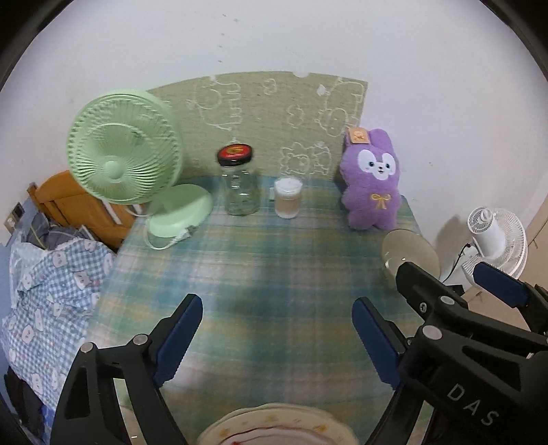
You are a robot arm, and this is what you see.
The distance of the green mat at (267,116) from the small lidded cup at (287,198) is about 19.3 cm.
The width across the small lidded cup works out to 5.4 cm.
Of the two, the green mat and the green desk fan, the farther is the green mat.
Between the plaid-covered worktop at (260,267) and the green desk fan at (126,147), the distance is 29.6 cm.
